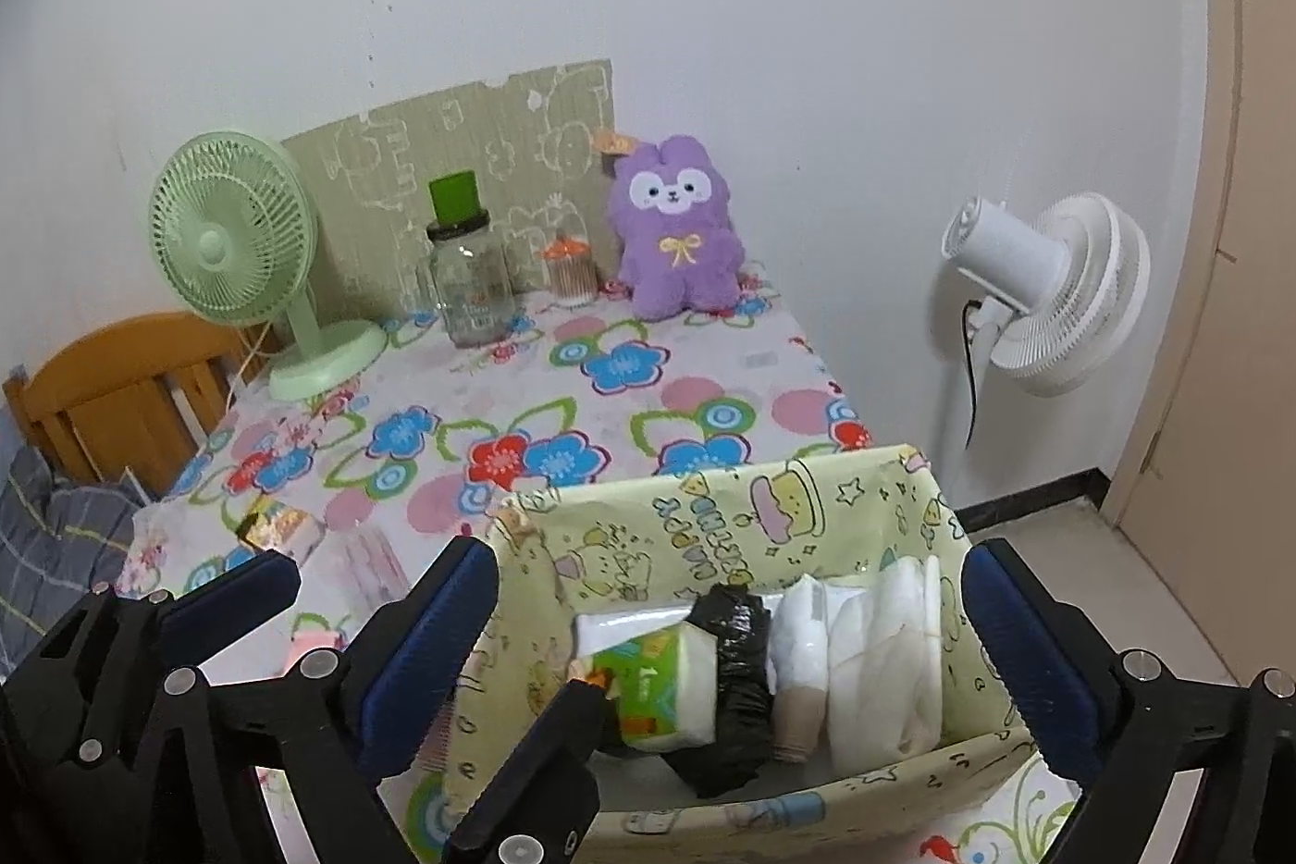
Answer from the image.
[INFO] direct distance the purple plush toy at pixel 668,196–the box at pixel 571,550: 17.3in
[INFO] farther of the purple plush toy and the box: the purple plush toy
[INFO] the purple plush toy width, estimated: 4.7in
